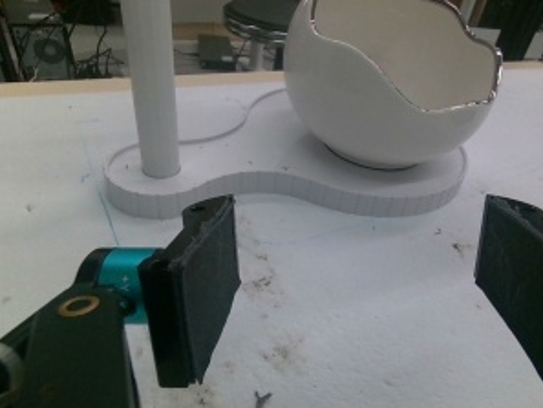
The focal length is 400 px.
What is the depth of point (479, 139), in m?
0.362
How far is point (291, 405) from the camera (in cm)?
14.7
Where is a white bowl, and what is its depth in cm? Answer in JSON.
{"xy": [373, 119], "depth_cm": 21.6}
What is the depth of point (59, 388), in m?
0.050
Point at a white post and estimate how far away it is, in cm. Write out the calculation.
Position in the image: (159, 105)
Edges: (133, 90), (174, 85)
Apparent span = √((174 − 133)² + (90 − 85)²) = 41 px
Real span ≈ 1.9 cm
Depth = focal length × real span ÷ apparent span = 400 × 1.9 ÷ 41 = 18.5 cm
